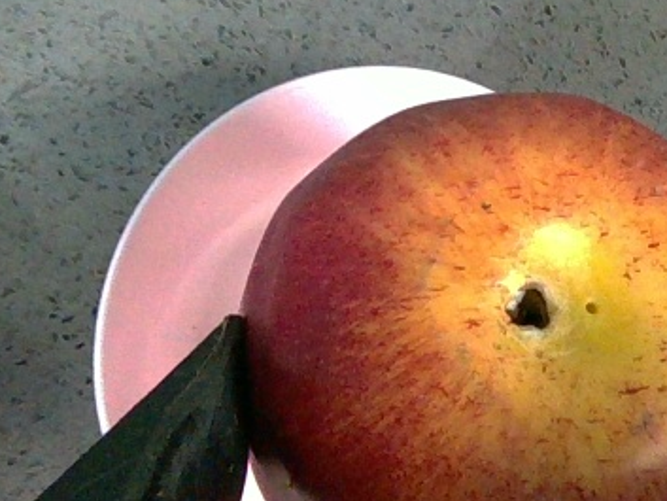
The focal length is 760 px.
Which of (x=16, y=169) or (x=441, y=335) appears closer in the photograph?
(x=441, y=335)

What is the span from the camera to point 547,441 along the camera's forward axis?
78mm

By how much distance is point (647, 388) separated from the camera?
0.260ft

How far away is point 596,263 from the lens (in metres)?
0.084

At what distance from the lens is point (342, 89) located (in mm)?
167

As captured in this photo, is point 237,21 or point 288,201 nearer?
point 288,201

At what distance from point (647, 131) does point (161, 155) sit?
0.134 metres

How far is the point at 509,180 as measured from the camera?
87 mm

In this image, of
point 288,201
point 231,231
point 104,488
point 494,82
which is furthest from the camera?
point 494,82

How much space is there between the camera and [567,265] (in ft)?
0.275

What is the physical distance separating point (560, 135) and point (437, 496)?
4.5 cm

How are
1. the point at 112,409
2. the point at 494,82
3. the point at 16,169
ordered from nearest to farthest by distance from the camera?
the point at 112,409
the point at 16,169
the point at 494,82

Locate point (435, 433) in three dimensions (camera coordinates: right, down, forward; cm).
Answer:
(1.1, 1.9, 8.0)

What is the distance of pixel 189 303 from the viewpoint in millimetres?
167

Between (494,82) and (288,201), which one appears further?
(494,82)

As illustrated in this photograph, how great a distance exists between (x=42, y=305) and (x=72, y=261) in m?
0.012

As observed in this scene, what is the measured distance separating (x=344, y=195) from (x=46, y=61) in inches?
5.45

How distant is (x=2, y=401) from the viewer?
7.11 inches

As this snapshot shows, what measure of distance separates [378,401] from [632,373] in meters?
0.028

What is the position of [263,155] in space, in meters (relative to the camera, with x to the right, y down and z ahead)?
(-0.015, -0.021, 0.166)

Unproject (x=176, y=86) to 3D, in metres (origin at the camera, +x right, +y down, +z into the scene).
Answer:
(-0.041, -0.044, 0.203)

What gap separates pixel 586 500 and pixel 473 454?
12mm

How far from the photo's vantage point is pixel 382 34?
21.5 cm
